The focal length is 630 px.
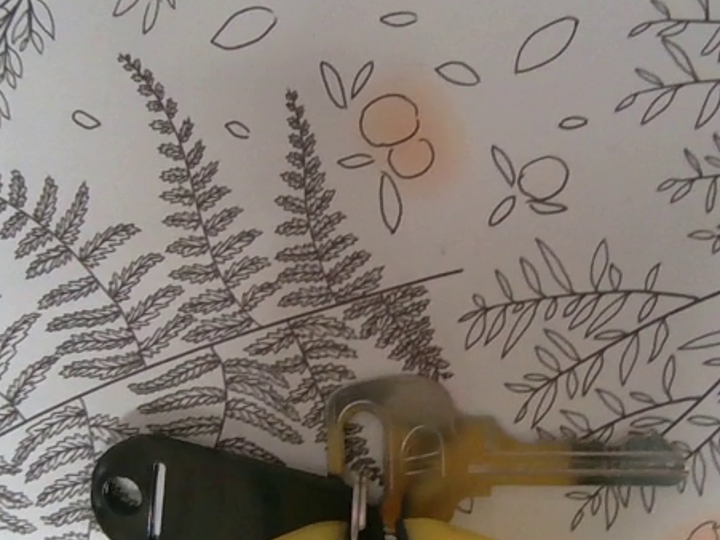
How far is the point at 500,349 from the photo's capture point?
9.2 cm

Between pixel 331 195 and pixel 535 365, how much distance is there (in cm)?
4.0

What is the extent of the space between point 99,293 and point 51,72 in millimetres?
37

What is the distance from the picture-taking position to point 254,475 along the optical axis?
9.6 centimetres

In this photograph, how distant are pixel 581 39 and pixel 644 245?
3.1cm

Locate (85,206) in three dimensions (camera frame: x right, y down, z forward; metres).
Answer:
(-0.045, -0.010, 0.103)

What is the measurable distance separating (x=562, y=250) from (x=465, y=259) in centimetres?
1.4

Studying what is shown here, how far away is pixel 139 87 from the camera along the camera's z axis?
0.101m

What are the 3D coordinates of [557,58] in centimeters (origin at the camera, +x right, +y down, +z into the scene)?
(2.8, -3.0, 9.1)

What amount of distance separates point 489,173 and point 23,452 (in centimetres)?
9.0

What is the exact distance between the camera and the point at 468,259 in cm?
9.3

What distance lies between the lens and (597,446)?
0.090m

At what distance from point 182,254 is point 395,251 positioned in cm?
3.4

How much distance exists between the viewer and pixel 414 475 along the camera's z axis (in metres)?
0.094

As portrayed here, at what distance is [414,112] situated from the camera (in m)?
0.094

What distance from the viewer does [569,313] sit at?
3.57 inches

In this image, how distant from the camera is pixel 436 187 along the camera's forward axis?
0.094 meters

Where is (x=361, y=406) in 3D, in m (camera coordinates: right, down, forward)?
(0.000, 0.021, 0.096)
